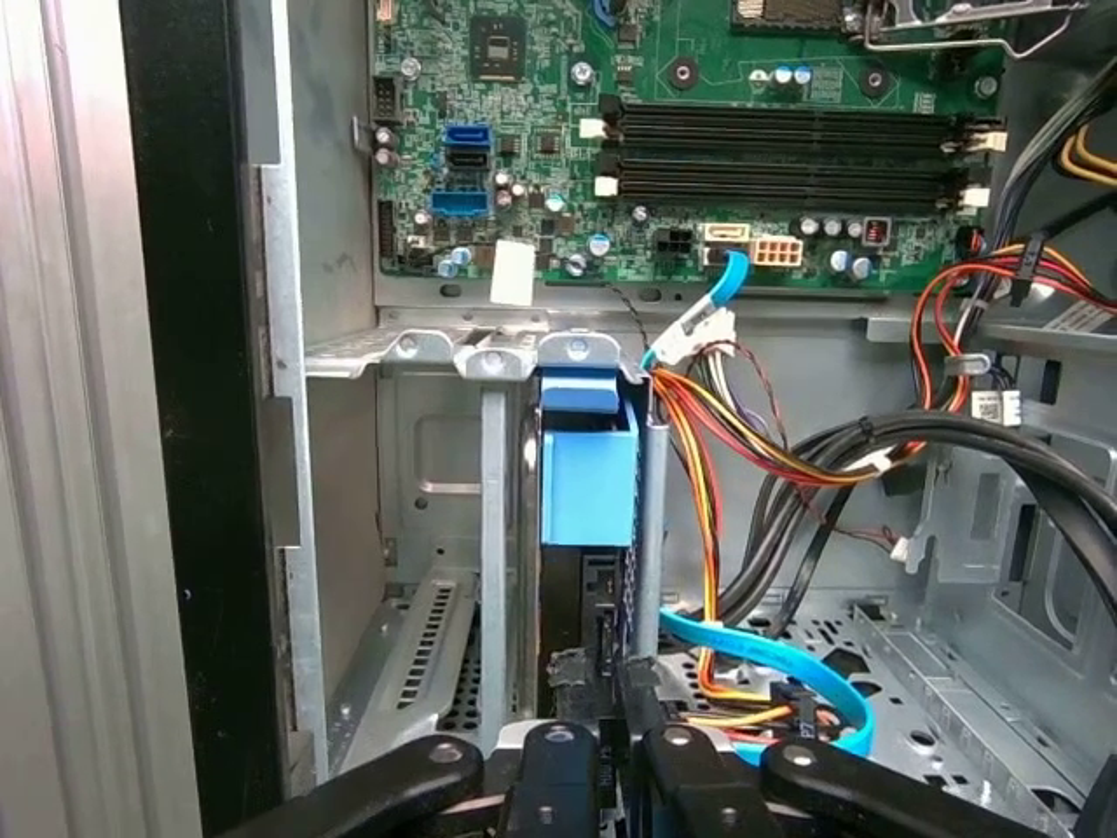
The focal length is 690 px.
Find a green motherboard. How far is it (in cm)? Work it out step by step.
Pixel: (672, 95)
Edge pixels: (375, 132), (980, 151)
Span in pixels = √((980 − 375)² + (151 − 132)²) = 605 px
Physical span ≈ 23.1 cm
Distance from the camera = focal length × physical span ÷ span in pixels = 690 × 23.1 ÷ 605 = 26.3 cm
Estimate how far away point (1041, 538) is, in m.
0.302
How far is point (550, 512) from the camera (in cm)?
15.6
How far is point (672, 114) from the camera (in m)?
0.265
